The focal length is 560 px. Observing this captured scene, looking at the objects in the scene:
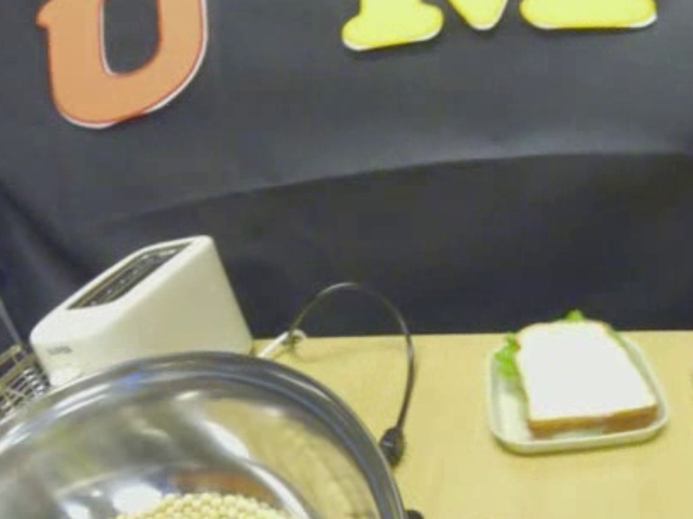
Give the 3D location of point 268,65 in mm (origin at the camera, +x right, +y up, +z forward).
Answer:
(-107, 274, 638)

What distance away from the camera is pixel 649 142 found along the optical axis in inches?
21.28

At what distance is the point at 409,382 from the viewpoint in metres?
0.503

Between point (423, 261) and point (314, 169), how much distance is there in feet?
0.613

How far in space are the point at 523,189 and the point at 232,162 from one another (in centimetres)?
35.9

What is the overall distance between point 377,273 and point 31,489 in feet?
1.698

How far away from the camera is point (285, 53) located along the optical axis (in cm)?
62.8

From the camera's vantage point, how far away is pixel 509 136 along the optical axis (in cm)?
59.2

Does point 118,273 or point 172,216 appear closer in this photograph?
point 118,273

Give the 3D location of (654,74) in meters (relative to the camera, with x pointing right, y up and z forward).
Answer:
(0.319, 0.257, 0.514)

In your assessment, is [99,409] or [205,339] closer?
[99,409]

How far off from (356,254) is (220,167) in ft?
0.726

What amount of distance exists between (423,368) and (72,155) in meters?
0.603

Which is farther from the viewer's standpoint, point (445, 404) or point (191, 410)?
point (445, 404)

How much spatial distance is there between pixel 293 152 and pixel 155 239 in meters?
0.245

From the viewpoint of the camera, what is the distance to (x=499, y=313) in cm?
66.7

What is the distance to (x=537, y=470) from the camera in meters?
0.354

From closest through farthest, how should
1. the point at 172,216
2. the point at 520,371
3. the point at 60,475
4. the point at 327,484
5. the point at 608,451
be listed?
the point at 327,484
the point at 60,475
the point at 608,451
the point at 520,371
the point at 172,216

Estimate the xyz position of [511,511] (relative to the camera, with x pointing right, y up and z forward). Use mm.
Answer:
(108, -193, 322)

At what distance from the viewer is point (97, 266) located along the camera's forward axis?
2.525ft

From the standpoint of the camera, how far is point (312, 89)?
635mm

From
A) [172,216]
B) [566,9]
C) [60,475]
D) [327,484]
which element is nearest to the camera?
[327,484]

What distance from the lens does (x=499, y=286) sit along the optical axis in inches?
25.78
